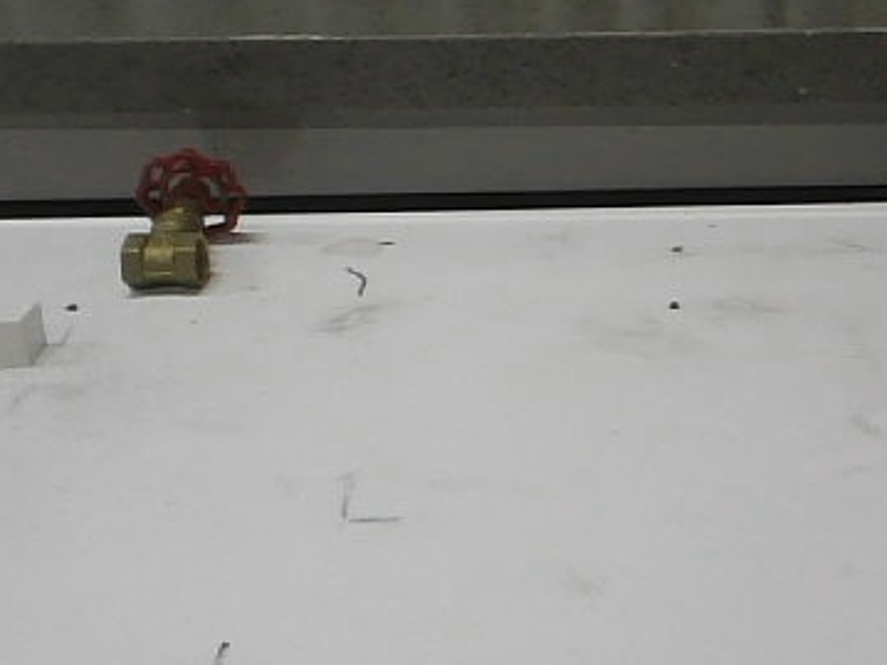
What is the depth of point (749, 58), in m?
0.618
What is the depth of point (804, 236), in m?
0.625
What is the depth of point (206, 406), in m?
0.475
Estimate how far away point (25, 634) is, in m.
0.354
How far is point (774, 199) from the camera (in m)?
0.665
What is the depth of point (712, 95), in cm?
62.8
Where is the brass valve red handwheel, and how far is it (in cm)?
(193, 196), 60.0 cm
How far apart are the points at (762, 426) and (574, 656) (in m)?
0.141
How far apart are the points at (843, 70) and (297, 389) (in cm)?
31.8
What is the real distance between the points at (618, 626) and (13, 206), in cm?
47.9
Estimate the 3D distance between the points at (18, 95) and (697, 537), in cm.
44.7
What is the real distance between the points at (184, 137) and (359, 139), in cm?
9.3
